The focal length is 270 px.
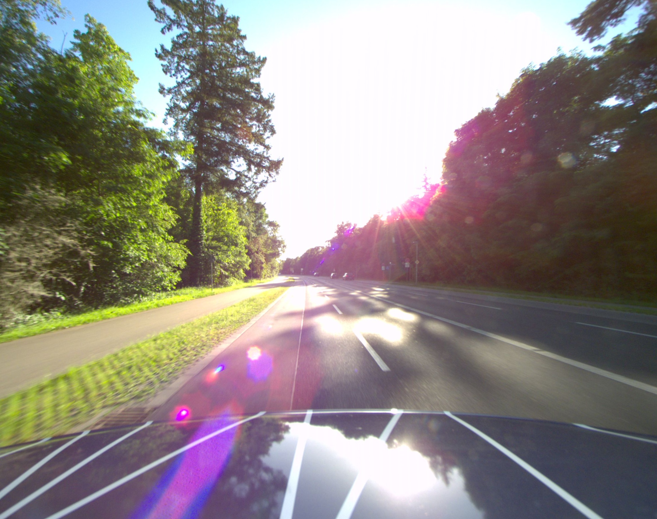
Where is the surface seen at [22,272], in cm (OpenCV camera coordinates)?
(-910, 37, 726)

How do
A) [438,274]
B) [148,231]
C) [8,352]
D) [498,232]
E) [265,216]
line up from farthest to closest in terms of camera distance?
[265,216] > [438,274] > [498,232] > [148,231] > [8,352]

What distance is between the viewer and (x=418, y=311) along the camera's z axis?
1086 centimetres

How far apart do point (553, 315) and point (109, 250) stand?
1626 centimetres

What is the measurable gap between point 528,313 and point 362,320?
5981 mm

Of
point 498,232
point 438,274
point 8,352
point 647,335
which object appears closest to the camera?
point 8,352

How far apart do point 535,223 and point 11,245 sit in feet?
95.6

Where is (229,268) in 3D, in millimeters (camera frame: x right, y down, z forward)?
(-12027, 1085, 31353)

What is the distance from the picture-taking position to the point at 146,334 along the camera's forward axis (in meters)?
7.16

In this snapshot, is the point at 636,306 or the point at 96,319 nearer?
the point at 96,319

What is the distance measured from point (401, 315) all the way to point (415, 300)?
5057 millimetres

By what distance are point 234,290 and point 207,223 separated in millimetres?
6962

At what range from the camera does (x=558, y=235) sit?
796 inches

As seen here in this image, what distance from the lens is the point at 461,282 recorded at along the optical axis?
29218 millimetres

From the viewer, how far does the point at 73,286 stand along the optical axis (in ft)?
31.9

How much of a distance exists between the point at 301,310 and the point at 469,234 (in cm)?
1916

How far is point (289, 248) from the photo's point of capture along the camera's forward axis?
6959 centimetres

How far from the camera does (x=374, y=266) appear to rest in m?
63.0

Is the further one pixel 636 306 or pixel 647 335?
pixel 636 306

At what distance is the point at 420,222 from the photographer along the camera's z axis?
40.5 metres

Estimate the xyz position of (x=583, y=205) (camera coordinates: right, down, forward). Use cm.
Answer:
(1647, -341, 1892)

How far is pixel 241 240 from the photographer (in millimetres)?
30214

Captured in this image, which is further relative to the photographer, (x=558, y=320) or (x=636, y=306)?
(x=636, y=306)
